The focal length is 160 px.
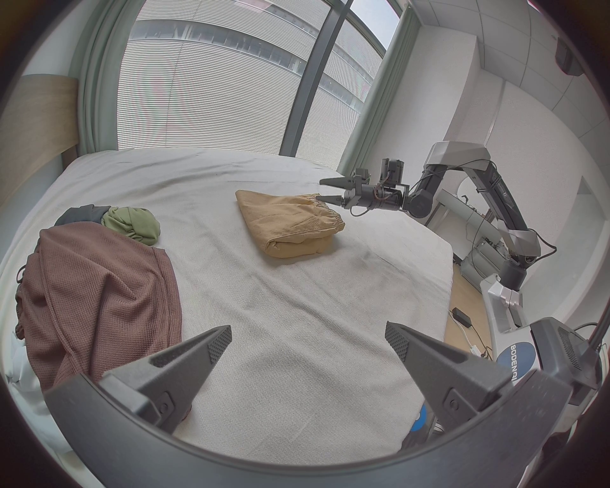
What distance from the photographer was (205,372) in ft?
0.20

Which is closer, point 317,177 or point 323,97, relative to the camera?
point 317,177

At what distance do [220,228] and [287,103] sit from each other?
4.728 ft

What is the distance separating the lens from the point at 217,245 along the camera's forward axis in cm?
29.8

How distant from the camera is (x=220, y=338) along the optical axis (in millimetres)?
81

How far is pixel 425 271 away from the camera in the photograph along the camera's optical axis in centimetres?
49.5

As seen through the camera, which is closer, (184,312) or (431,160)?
(184,312)

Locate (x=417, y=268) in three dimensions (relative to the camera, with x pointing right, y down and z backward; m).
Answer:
(0.378, 0.083, -0.487)

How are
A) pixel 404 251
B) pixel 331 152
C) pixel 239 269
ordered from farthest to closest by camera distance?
pixel 331 152
pixel 404 251
pixel 239 269

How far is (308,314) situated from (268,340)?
77 millimetres

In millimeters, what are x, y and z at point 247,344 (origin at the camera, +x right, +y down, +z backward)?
(-74, 128, -185)

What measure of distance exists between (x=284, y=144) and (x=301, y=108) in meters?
0.36

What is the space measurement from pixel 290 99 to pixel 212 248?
1.53 m

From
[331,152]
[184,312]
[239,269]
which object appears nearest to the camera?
[184,312]

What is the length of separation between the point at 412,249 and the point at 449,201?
202.2 cm

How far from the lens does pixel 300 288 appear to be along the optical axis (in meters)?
0.29

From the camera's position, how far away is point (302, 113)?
3.901 feet

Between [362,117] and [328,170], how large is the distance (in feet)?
2.77

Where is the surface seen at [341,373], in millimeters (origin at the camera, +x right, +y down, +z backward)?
(49, 175, -186)

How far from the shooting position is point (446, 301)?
39.4cm

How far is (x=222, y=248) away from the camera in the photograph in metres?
0.30

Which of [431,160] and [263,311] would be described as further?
[431,160]

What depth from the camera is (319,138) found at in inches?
58.69
